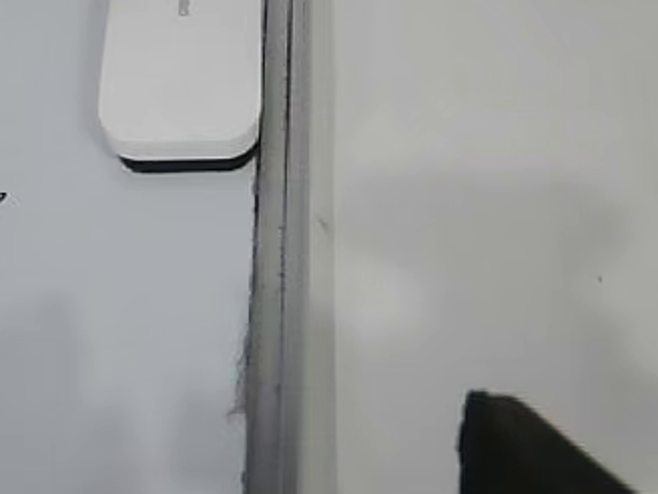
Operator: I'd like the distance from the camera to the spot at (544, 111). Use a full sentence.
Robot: Relative to the camera, the spot at (544, 111) sits at a depth of 16.0 in.
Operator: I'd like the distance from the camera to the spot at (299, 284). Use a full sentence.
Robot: Relative to the camera, the spot at (299, 284) sits at a depth of 13.8 in.
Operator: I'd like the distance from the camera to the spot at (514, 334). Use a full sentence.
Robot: Relative to the camera, the spot at (514, 334) sits at a depth of 13.7 in.
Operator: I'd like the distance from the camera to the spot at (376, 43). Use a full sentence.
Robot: Relative to the camera, the spot at (376, 43) sits at a depth of 16.7 in.
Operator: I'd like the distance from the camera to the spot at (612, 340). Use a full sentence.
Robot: Relative to the camera, the spot at (612, 340) sits at a depth of 13.7 in.
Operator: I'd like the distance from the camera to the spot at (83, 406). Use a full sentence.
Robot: Relative to the camera, the spot at (83, 406) sits at a depth of 12.3 in.
